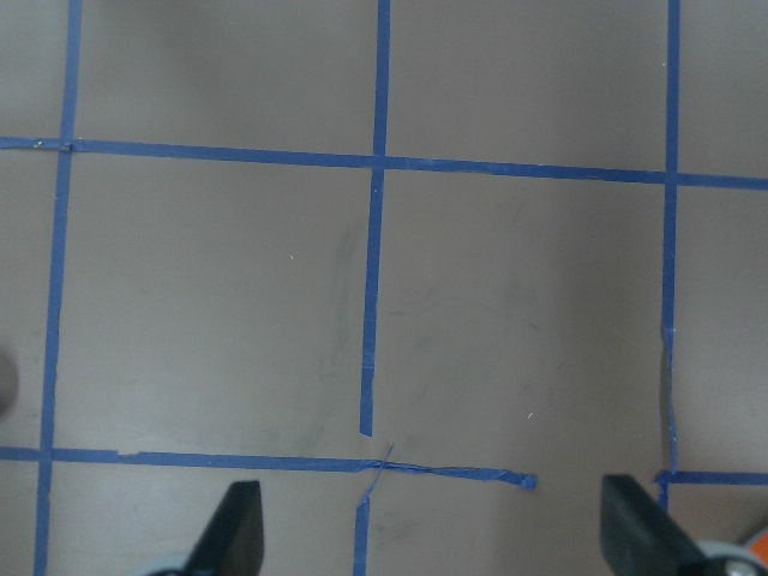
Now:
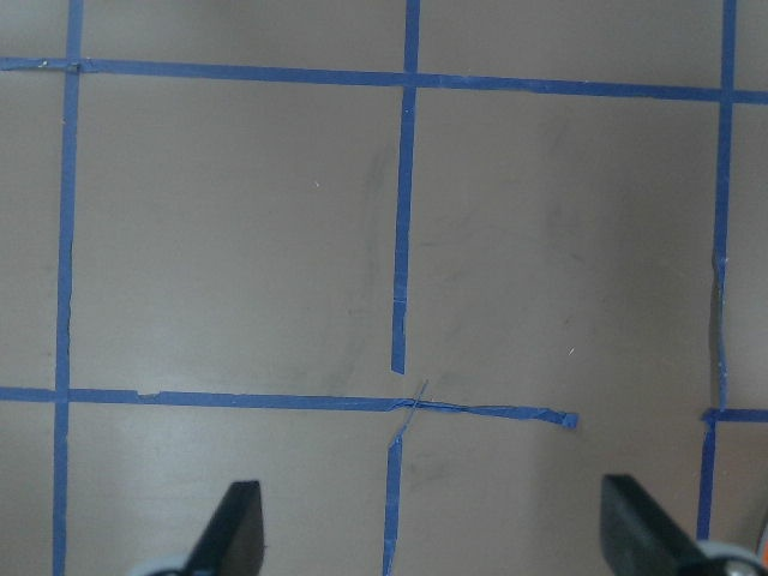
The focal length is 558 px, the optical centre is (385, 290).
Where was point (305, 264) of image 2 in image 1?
[279, 332]
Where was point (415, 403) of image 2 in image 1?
[382, 465]
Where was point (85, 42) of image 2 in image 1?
[79, 125]
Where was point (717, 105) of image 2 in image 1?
[662, 187]
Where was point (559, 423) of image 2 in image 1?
[519, 484]
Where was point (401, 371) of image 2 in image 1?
[369, 433]
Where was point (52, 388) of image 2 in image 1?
[36, 447]
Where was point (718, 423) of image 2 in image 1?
[670, 484]
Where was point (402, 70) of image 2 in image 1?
[371, 153]
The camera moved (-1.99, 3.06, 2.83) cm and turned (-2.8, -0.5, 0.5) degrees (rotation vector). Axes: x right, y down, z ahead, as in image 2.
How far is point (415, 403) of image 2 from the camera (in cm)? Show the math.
In image 1: (382, 465)
Lens distortion: small
With the camera's turn undone = (382, 465) rotated by (2.8, 0.5, -0.5) degrees = (388, 435)
Shift in y = 435 − 403 = 32 px
Pixels from centre = 435 − 290 = 145 px
Depth = (focal length × move down − pixels from centre × move ahead) ÷ shift = (558 × 3.06 − 145 × 2.83) ÷ 32 = (1707.48 − 410.35) ÷ 32 = 1297.13 ÷ 32 = 40.5 cm
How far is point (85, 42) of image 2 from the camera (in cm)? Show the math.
In image 1: (79, 125)
Lens distortion: small
With the camera's turn undone = (79, 125) rotated by (2.8, 0.5, -0.5) degrees = (79, 98)
Shift in y = 98 − 42 = 56 px
Pixels from centre = 98 − 290 = -192 px
Depth = (focal length × move down − pixels from centre × move ahead) ÷ shift = (558 × 3.06 − (-192) × 2.83) ÷ 56 = (1707.48 − (-543.36)) ÷ 56 = 2250.84 ÷ 56 = 40.2 cm
